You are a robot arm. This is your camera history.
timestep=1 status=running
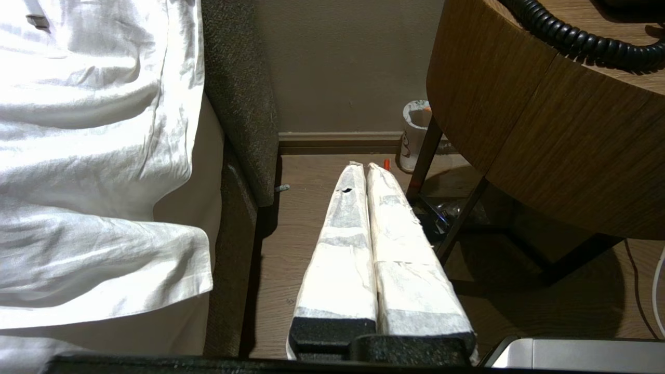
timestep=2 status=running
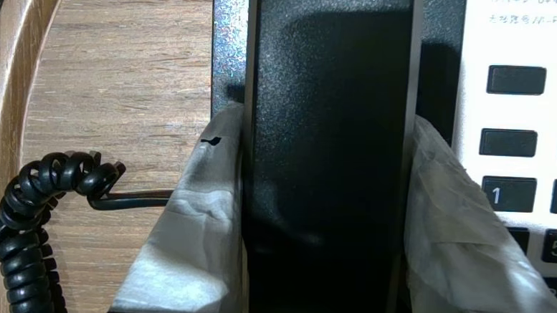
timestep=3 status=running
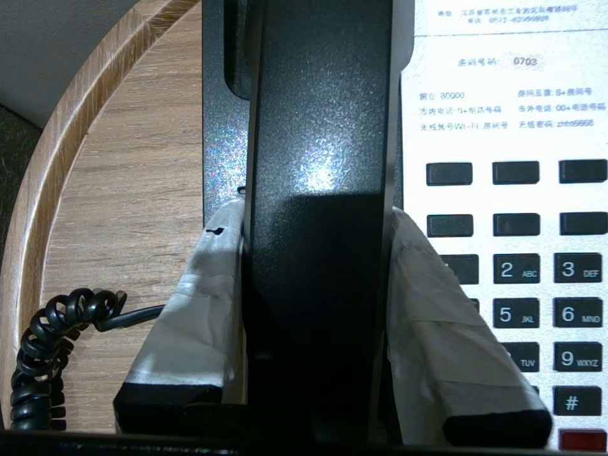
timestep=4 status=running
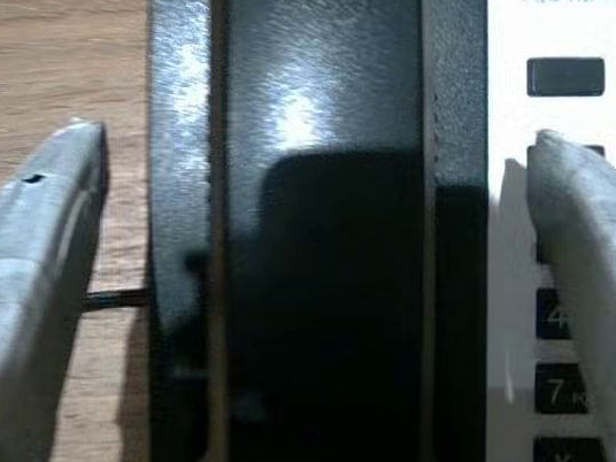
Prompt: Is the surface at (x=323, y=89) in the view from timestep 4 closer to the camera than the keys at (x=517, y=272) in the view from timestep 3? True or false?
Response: True

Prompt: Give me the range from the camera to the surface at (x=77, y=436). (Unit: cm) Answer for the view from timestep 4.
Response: 19.1 centimetres

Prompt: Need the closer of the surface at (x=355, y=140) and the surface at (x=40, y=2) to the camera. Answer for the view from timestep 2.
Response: The surface at (x=355, y=140)

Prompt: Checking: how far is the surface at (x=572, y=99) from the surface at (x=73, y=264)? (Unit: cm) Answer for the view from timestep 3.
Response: 20.8 centimetres

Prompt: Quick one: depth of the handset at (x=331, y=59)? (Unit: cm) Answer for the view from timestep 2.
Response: 9.7 centimetres

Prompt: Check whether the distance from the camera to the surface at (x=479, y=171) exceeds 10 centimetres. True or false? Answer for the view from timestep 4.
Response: True

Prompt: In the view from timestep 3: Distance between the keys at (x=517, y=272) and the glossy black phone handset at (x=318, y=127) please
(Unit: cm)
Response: 8.8 centimetres

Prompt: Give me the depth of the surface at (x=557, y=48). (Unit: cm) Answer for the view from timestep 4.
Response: 14.9 centimetres

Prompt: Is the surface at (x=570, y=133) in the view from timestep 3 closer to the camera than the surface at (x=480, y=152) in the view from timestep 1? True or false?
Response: True

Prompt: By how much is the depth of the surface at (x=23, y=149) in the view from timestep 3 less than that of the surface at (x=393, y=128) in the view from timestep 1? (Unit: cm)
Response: 30.6 centimetres

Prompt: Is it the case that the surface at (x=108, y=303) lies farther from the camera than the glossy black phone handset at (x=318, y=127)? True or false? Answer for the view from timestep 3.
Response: True

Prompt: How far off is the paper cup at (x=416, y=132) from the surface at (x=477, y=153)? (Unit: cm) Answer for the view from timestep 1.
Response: 44.5 centimetres

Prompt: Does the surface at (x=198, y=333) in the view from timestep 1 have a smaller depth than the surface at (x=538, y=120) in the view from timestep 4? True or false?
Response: False

